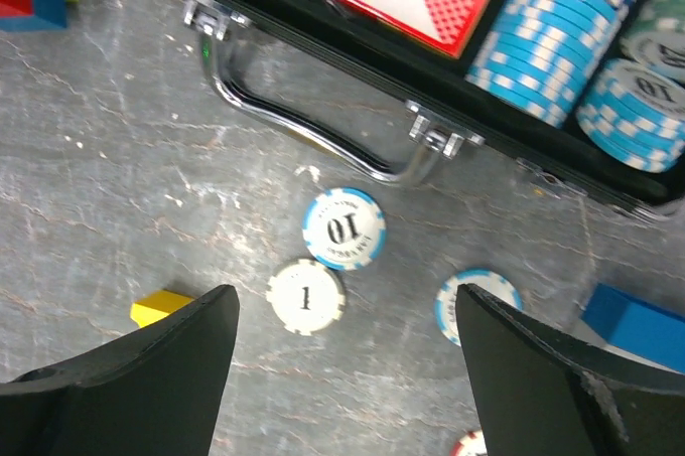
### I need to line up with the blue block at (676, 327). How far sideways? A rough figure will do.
13 centimeters right

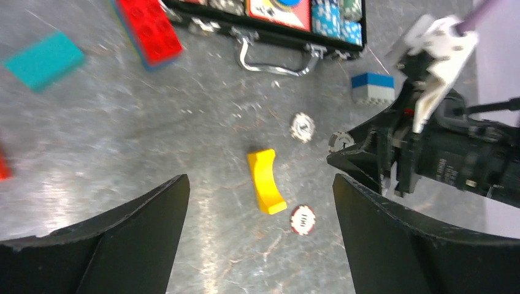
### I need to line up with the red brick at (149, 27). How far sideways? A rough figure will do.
10 centimeters left

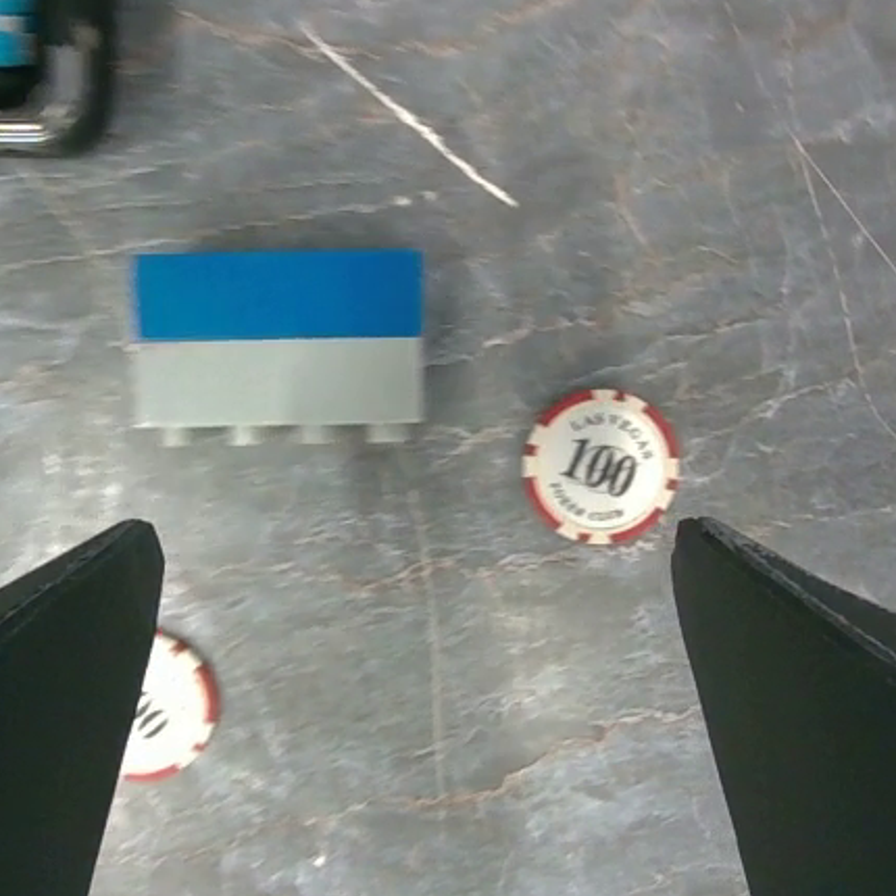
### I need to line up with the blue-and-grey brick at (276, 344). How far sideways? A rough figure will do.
3 centimeters left

